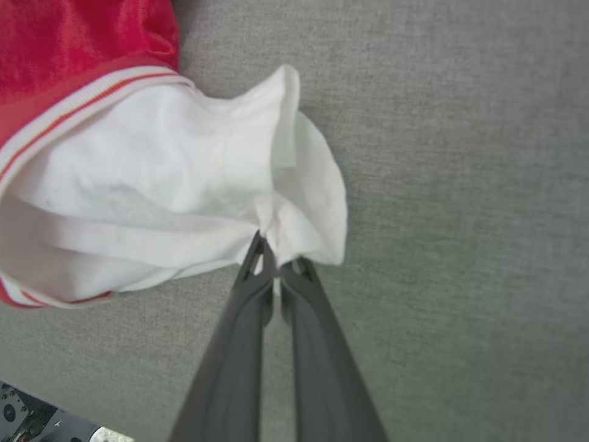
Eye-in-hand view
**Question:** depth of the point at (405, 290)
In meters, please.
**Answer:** 0.118 m.

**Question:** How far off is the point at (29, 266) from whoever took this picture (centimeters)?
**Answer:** 10.8 cm.

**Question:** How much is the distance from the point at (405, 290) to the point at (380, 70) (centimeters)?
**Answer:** 8.5 cm.

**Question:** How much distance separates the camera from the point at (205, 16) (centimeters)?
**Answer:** 12.7 cm.

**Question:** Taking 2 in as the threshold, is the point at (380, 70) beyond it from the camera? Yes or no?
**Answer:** Yes.

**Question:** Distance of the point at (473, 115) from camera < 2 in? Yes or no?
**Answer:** No.

